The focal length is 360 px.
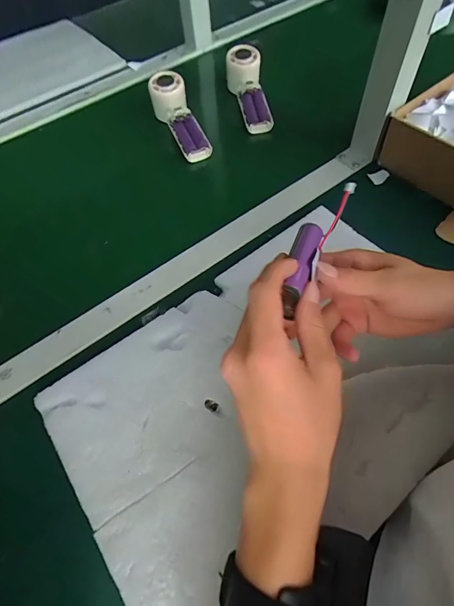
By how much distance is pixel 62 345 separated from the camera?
1.299ft

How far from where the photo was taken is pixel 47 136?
629 millimetres

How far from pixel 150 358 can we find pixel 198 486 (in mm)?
129

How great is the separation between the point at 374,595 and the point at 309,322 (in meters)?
0.23

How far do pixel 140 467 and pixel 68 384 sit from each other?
0.11m

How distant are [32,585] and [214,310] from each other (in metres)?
0.35

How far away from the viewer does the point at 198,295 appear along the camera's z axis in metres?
0.40

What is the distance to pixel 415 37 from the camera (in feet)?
1.25

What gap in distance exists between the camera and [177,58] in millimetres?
701

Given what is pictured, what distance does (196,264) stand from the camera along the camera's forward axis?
44.0 cm

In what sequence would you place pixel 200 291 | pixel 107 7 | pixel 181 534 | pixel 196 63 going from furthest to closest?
1. pixel 107 7
2. pixel 196 63
3. pixel 200 291
4. pixel 181 534

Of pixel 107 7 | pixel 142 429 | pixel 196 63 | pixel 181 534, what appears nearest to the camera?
pixel 181 534

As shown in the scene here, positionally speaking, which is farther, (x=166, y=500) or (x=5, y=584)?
(x=5, y=584)

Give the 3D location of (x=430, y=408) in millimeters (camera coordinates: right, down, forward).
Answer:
(181, 94, 316)

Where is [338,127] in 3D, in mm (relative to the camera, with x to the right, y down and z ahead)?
(243, -381, 772)

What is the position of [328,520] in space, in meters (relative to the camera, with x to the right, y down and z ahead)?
(0.084, 0.179, 0.293)

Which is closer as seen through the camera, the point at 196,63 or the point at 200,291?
the point at 200,291

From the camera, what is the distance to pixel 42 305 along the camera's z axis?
23.99 inches

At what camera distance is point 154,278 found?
1.416 ft

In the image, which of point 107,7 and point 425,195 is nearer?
point 425,195

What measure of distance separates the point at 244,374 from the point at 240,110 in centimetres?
51.1

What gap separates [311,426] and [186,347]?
199 mm

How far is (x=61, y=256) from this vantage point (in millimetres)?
600
